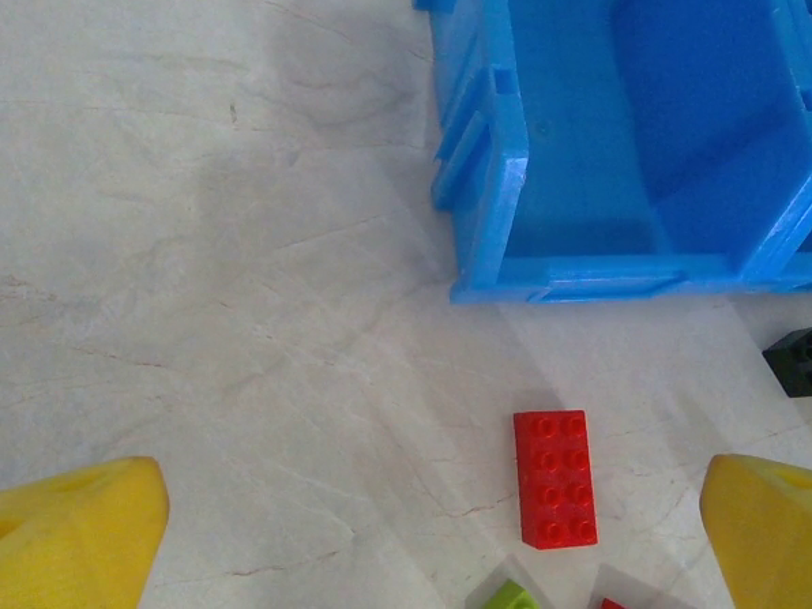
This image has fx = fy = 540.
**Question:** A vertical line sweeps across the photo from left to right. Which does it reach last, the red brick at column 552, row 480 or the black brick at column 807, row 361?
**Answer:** The black brick

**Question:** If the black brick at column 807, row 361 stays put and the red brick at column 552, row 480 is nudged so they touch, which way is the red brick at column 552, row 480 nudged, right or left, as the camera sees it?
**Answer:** Right

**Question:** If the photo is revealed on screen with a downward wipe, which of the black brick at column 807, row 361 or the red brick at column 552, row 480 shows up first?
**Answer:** The black brick

